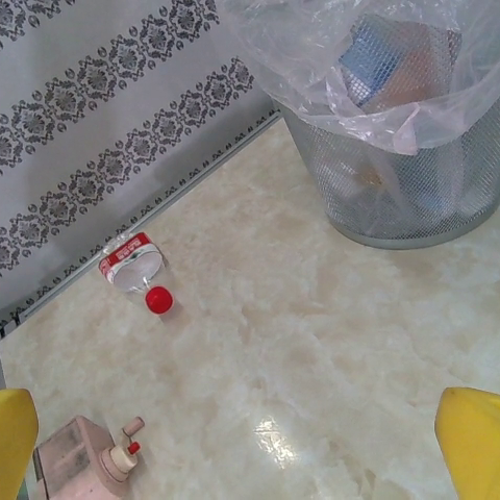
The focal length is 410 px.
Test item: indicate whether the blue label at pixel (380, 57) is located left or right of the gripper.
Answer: I'm going with right.
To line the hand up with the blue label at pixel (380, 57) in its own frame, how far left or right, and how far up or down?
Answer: You'd move 98 mm right and 73 mm up.
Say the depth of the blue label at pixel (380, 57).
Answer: 273 mm, roughly.
